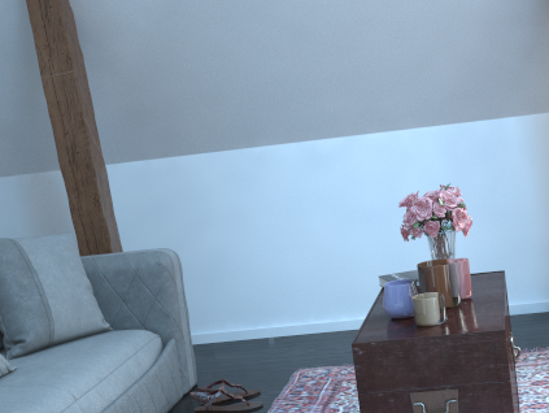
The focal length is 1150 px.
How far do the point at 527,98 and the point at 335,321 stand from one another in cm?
144

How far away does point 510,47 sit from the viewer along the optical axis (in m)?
5.10

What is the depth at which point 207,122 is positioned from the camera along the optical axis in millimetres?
5566

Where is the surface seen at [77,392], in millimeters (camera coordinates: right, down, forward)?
(-656, 622, 3890)

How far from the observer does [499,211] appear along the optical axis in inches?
215

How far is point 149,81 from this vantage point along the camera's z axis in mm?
5395

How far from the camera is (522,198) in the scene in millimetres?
5438

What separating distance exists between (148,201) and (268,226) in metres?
0.62

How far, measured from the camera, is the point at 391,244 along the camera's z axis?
5593mm

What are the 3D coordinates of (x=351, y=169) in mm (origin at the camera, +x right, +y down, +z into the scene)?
(374, -180, 5587)

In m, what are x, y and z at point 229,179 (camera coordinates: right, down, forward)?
(-0.22, -0.13, 5.71)

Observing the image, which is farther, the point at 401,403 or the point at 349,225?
the point at 349,225

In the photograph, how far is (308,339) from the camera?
220 inches

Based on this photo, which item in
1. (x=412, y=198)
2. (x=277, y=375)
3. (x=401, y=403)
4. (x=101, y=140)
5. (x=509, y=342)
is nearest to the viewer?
(x=401, y=403)

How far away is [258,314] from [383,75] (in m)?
1.37

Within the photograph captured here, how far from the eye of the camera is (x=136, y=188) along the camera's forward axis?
5811mm

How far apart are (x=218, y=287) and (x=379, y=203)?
36.2 inches

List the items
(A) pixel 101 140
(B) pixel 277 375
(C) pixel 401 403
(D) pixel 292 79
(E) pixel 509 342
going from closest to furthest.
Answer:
(C) pixel 401 403, (E) pixel 509 342, (B) pixel 277 375, (D) pixel 292 79, (A) pixel 101 140

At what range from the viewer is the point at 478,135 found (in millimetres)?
5446

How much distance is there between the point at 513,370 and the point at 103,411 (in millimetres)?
1394

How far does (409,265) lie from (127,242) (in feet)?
4.67

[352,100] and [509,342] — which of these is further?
[352,100]

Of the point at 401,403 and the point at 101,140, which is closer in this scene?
the point at 401,403
